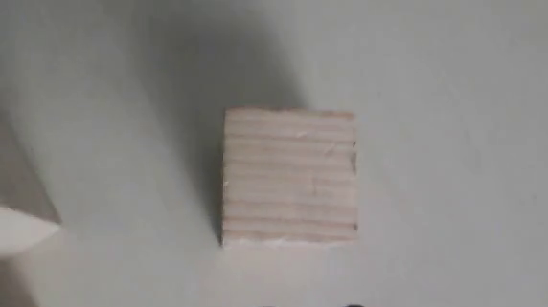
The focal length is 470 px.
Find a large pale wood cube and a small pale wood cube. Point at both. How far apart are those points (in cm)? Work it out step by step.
Large pale wood cube: at (29, 215), depth ≈ 16.5 cm
Small pale wood cube: at (290, 177), depth ≈ 17.4 cm
Difference in the image plane ≈ 9.1 cm
Depth difference = 17.4 - 16.5 = 0.9 cm
Straight-line distance = √(difference in the image plane² + depth difference²) = √(9.1² + 0.9²) = 9.1 cm
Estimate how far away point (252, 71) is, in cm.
22.6
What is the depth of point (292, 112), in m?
0.18
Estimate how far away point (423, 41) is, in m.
0.25
